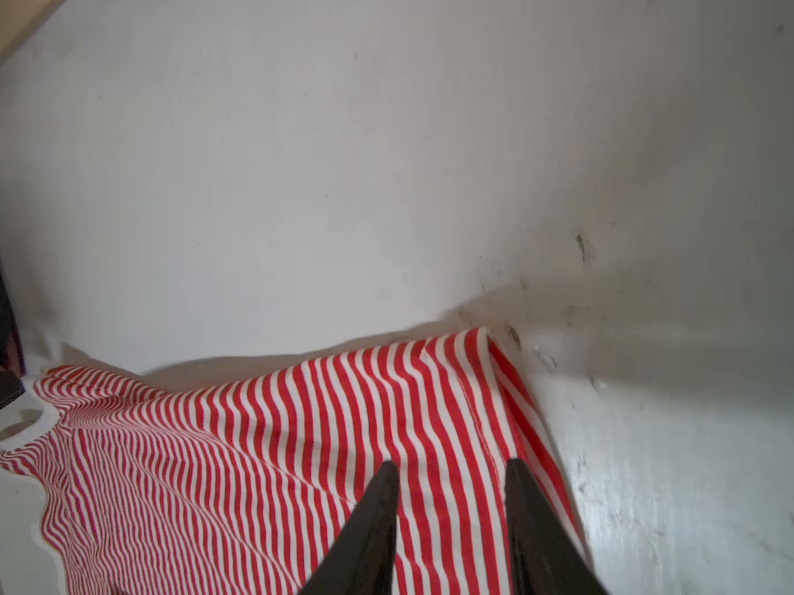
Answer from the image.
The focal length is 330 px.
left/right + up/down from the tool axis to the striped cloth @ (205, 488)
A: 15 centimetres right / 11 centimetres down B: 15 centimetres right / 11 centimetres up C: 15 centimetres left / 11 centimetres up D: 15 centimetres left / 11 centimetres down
D: 15 centimetres left / 11 centimetres down
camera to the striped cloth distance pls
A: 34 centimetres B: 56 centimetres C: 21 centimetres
C: 21 centimetres
